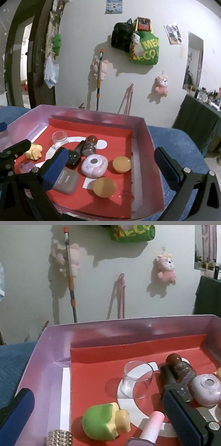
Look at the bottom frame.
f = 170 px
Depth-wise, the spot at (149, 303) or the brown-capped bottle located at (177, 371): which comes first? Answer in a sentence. Comparing how far the spot at (149, 303) and the brown-capped bottle located at (177, 371) are from the camera, the nearer is the brown-capped bottle located at (177, 371).
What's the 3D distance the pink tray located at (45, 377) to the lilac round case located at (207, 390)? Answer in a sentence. In the real scene, the pink tray located at (45, 377) and the lilac round case located at (207, 390) are separated by 21.5 centimeters, point to point.
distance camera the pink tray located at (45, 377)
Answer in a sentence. Looking through the camera, the pink tray located at (45, 377) is about 20.8 centimeters away.
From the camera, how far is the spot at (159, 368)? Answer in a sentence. The spot at (159, 368) is at a depth of 25.3 centimeters.
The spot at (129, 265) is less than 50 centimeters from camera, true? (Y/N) N
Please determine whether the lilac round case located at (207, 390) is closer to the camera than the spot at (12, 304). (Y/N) Y
